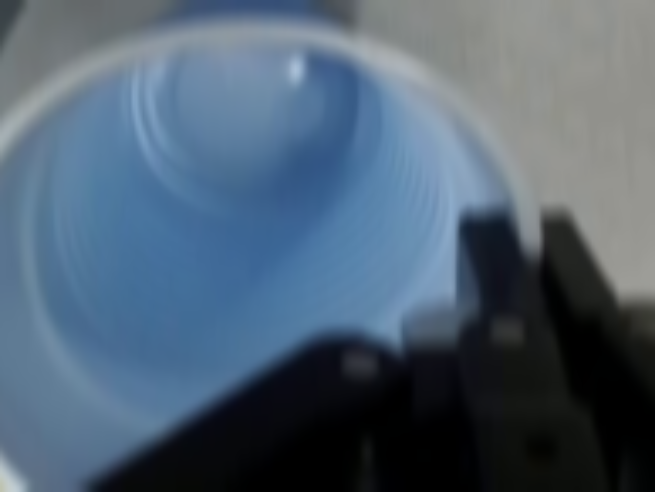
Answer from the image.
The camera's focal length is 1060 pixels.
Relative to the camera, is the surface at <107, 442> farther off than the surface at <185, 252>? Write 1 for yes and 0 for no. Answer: 0
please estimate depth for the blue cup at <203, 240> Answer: 25.4 cm
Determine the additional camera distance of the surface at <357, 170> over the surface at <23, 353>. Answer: 7.8 cm
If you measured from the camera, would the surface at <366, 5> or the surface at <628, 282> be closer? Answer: the surface at <366, 5>
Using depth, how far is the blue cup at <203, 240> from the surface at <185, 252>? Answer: 0.9 cm
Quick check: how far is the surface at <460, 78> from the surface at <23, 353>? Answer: 13.4 cm
